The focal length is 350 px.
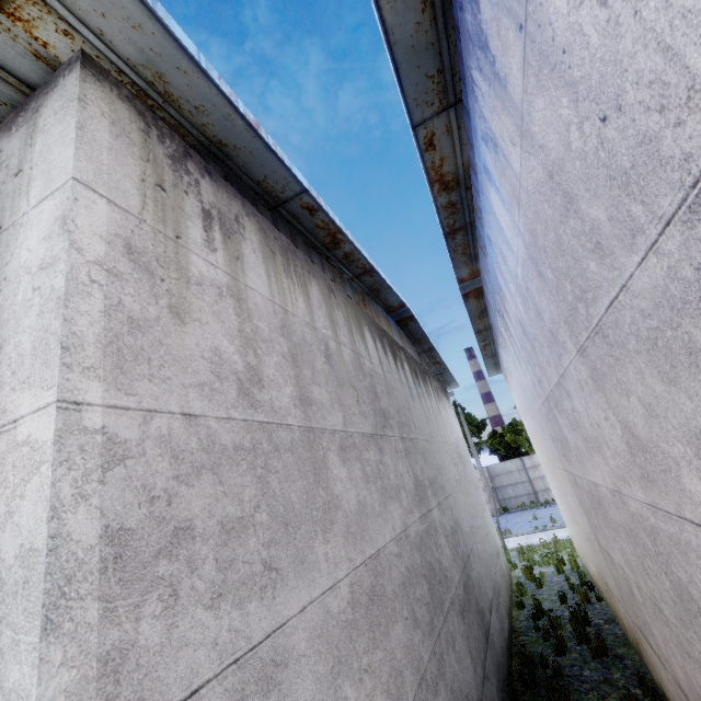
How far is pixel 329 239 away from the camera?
18.4 feet

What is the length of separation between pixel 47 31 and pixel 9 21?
196 mm

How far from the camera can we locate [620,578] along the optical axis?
19.3 feet

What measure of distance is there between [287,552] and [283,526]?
18cm

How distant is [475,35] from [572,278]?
6.58 ft

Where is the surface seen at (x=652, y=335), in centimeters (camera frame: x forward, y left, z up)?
(185, -159, 8)

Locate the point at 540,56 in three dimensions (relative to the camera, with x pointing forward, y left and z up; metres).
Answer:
(1.86, -1.01, 1.56)

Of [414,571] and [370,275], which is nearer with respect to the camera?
[414,571]

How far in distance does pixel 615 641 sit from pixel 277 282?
1114 centimetres

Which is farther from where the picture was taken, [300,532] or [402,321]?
[402,321]

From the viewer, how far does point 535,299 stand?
4137mm

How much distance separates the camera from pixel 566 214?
2314 millimetres

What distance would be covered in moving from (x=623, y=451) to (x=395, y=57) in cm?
409

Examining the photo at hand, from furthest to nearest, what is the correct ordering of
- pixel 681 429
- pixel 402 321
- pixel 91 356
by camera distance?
pixel 402 321, pixel 681 429, pixel 91 356

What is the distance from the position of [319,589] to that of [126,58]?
437 cm

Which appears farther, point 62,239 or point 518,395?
point 518,395

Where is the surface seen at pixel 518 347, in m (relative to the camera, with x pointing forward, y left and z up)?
(7.22, -3.46, 0.06)

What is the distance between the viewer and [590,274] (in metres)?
2.31

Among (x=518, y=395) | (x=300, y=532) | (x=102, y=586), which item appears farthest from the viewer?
(x=518, y=395)

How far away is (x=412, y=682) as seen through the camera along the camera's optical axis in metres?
3.61

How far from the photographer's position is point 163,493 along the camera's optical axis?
188 cm

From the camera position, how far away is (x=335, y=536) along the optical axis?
3.28 meters

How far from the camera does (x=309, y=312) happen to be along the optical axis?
4645 millimetres
